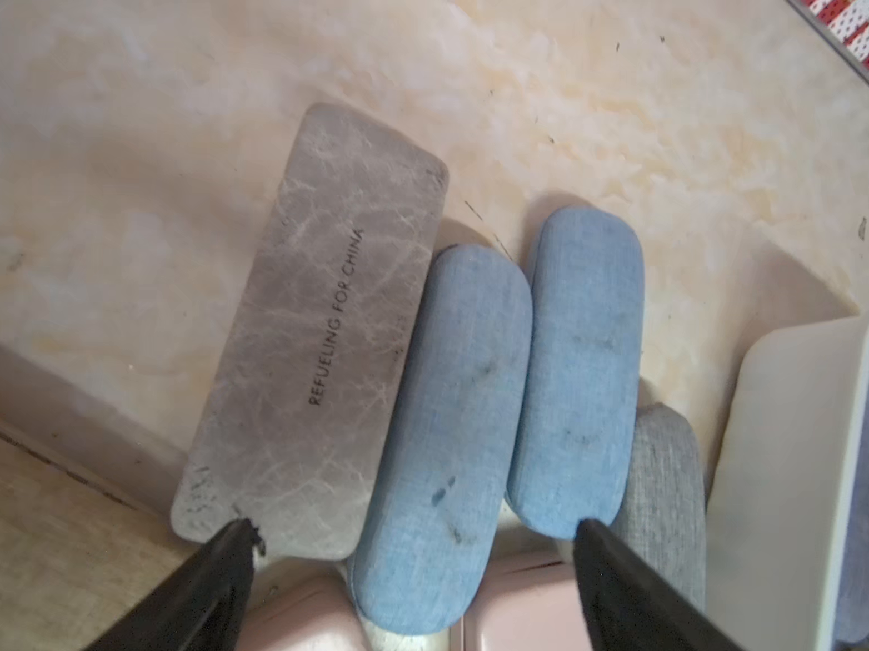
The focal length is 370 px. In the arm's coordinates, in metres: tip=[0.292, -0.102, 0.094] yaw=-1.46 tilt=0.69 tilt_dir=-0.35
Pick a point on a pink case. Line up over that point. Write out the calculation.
Pink case: at (303, 630)
Spot straight below the gripper: (364, 492)
Gap right in the image ~ -0.019 m
Gap up in the image ~ -0.045 m
Image right, in the arm's axes = (cos(yaw), sin(yaw)) = (cos(-1.46), sin(-1.46)) = (0.111, -0.994)
Image up, in the arm's axes = (-sin(yaw), cos(yaw)) = (0.994, 0.111)
Move = gap right * image right + gap up * image up = -0.019 * (0.111, -0.994) + (-0.045) * (0.994, 0.111) = (-0.047, 0.014) m
New position = tip + move = (0.292, -0.102) + (-0.047, 0.014) = (0.245, -0.088) m
Distance to move = sqrt((-0.047)**2 + 0.014**2) = 0.049 m
Lined up before moving (within 0.02 m)? 0.049 >= 0.02, so no
